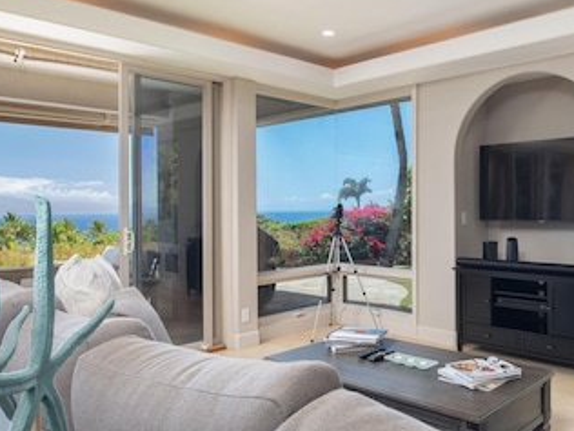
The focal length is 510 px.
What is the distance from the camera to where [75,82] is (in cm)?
613

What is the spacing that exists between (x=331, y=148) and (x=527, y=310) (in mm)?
2938

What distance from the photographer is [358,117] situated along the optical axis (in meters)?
5.76

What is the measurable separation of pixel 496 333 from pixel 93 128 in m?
5.09

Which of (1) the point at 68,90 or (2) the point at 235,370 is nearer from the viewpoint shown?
(2) the point at 235,370

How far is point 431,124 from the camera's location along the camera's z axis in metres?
4.83

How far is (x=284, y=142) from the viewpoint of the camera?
5.64 m

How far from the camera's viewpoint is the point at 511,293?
4.10 meters

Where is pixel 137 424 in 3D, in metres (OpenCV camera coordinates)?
(-0.26, 0.38, 1.00)

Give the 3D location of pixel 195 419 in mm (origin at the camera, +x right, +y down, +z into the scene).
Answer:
(-138, 332, 879)

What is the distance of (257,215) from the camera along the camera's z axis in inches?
207

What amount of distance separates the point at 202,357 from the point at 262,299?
433 centimetres

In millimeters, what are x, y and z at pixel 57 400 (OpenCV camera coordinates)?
(-270, 227, 695)

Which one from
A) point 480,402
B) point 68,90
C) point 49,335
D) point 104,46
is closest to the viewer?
point 49,335

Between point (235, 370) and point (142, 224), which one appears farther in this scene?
point (142, 224)

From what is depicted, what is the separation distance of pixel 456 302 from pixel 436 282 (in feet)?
1.20

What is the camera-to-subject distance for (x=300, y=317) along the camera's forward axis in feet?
18.5

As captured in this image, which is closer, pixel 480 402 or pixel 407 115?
pixel 480 402

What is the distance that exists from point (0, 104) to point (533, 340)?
5670 mm

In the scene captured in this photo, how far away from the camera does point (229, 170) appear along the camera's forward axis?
16.4 ft

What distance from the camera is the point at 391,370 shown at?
2.63 m

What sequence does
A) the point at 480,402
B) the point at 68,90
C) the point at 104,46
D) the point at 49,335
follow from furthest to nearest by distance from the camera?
the point at 68,90 → the point at 104,46 → the point at 480,402 → the point at 49,335

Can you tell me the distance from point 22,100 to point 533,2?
507cm
